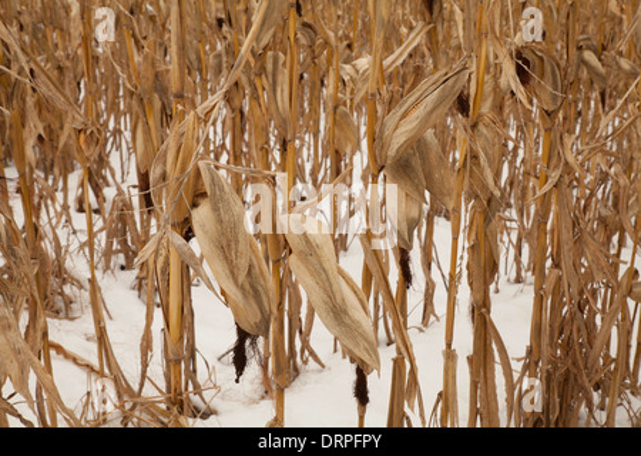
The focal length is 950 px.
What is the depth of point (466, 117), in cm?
162.3
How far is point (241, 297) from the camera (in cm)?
123.0
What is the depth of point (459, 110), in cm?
163.8
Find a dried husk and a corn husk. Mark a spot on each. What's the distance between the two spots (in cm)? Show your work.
Dried husk: at (232, 252), depth ≈ 123.3 cm
Corn husk: at (332, 291), depth ≈ 126.3 cm
Difference in the image plane ≈ 14.0 cm
Depth difference = 126.3 − 123.3 = 3.0 cm
Total distance = √(difference in the image plane² + depth difference²) = √(14.0² + 3.0²) = 14.3 cm
